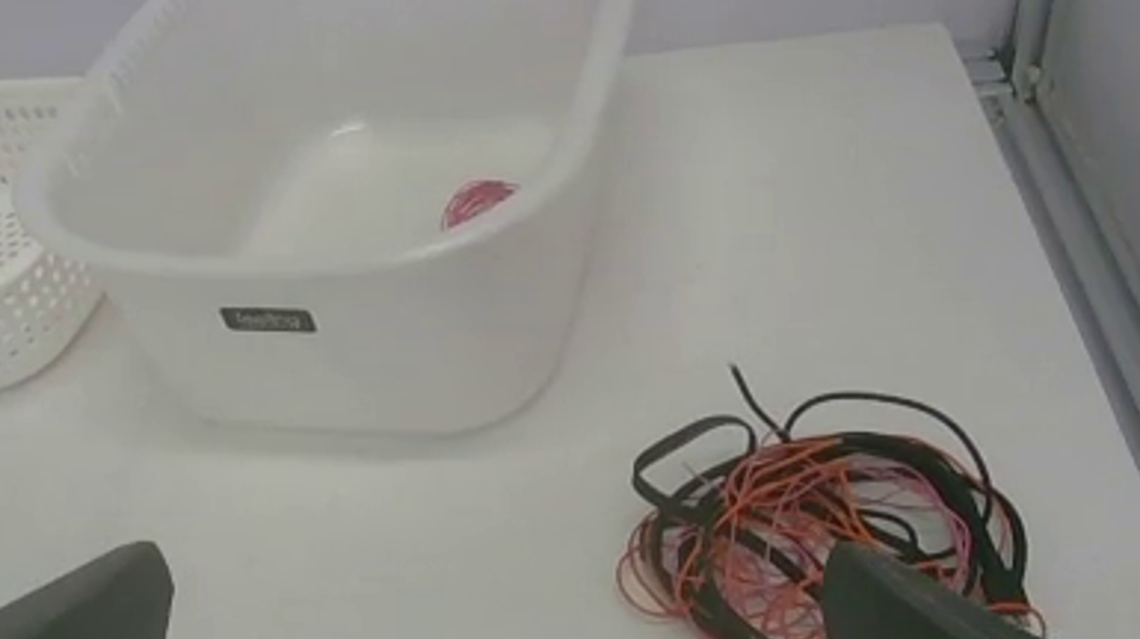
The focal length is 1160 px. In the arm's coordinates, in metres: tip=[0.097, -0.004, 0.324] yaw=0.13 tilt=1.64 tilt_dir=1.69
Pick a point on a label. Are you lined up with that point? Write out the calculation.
Label: at (244, 318)
Spot straight below the gripper: below the picture
Error right in the picture ≈ -0.152 m
Error up in the picture ≈ 0.324 m
Picture right, in the arm's axes = (cos(yaw), sin(yaw)) = (cos(0.13), sin(0.13)) = (0.992, 0.130)
Picture up, in the arm's axes = (-sin(yaw), cos(yaw)) = (-0.130, 0.992)
Move = error right × picture right + error up × picture up = -0.152 × (0.992, 0.130) + 0.324 × (-0.130, 0.992) = (-0.193, 0.302) m
Goal = tip + move = (0.097, -0.004) + (-0.193, 0.302) = (-0.096, 0.298) m
Length of the move = √((-0.193)² + 0.302²) = 0.358 m
Lined up (within 0.02 m)? 0.358 ≥ 0.02, so no
